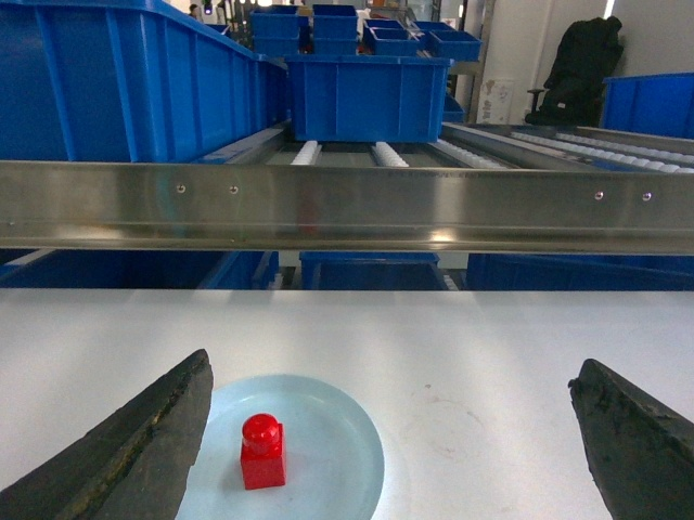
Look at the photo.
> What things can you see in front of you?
A red block with a rounded top, a pale blue round plate, a white table, two dark gripper fingers, a metal conveyor, blue bins and a black bag.
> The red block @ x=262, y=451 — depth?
Roughly 31.2 centimetres.
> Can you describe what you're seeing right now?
A red cube with a red ball-shaped top sits on a pale blue disc on a white table between two dark gripper fingers, with a metal conveyor and blue bins behind.
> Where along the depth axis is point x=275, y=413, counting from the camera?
Roughly 39.4 centimetres.
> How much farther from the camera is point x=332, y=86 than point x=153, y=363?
Roughly 44.6 centimetres.
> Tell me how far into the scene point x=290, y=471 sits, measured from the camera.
Roughly 34.5 centimetres.
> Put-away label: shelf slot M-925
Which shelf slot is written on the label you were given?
Shelf slot M-925
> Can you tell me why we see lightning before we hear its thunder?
Light travels much faster than sound, so the flash reaches us first.
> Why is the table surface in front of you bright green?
It isn't green; it's white.
